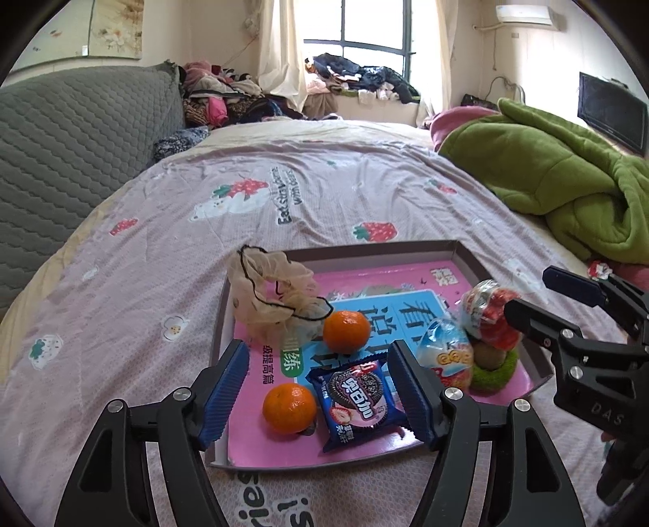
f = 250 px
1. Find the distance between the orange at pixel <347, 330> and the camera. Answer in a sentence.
The range from the camera to the orange at pixel <347, 330> is 20.0 centimetres.
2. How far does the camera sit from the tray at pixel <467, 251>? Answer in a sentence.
Looking through the camera, the tray at pixel <467, 251> is about 29.5 centimetres away.
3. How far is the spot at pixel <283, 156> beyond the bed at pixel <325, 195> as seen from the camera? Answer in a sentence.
Subtracting the depth of the bed at pixel <325, 195> from that of the spot at pixel <283, 156> gives 16.9 centimetres.
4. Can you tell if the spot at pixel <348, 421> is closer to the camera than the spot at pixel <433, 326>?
yes
